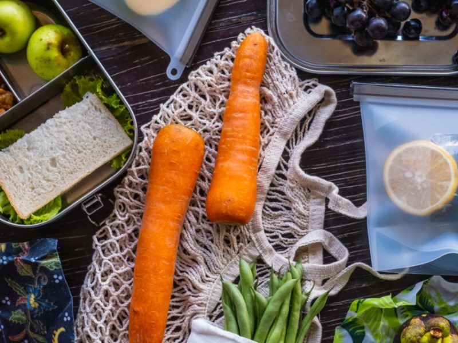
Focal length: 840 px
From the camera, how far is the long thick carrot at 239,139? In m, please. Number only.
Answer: 0.778
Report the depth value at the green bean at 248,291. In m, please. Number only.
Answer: 0.763
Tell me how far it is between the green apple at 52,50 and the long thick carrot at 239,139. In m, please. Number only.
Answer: 0.191
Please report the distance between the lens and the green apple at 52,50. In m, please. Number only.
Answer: 0.774
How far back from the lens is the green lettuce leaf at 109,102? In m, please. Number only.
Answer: 0.776
